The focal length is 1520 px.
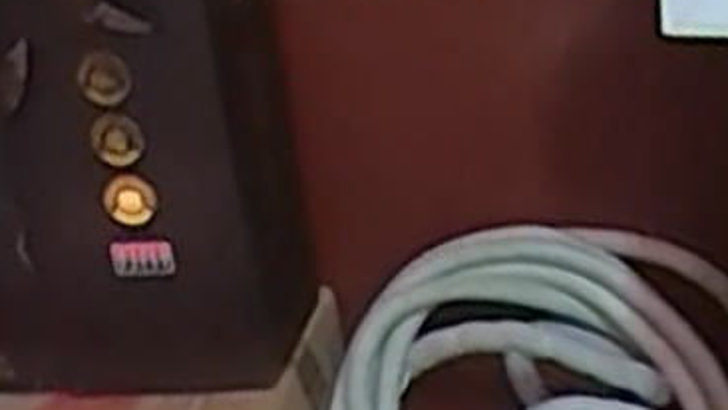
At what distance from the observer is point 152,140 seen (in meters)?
1.194

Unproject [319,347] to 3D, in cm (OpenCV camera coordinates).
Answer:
(-4.0, 12.7, 136.4)

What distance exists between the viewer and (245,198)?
121.8cm

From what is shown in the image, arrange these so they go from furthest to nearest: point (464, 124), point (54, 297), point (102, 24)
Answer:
point (464, 124) > point (54, 297) > point (102, 24)

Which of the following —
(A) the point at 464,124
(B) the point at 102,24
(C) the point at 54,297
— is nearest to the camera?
(B) the point at 102,24

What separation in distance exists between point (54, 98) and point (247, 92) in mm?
145

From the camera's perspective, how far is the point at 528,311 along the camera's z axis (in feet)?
4.296

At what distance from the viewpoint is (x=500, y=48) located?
1379 millimetres

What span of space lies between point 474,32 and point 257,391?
38.3 cm

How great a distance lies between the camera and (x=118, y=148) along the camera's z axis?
3.947ft

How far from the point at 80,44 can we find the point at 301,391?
1.158ft

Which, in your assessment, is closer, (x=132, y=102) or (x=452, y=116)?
(x=132, y=102)

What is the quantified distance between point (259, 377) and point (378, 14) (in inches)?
14.91

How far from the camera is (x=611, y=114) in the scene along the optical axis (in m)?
1.338

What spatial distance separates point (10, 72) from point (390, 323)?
366 mm

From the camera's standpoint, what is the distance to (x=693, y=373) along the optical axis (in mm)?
1296

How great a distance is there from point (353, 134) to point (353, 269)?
13.7 cm

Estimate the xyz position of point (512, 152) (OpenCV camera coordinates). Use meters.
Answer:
(0.140, -0.050, 1.431)

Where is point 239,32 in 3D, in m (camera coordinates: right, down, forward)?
(-0.097, -0.135, 1.231)

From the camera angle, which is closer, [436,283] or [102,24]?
[102,24]

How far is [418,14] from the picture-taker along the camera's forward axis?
1.407m

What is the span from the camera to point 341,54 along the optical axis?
1486 millimetres
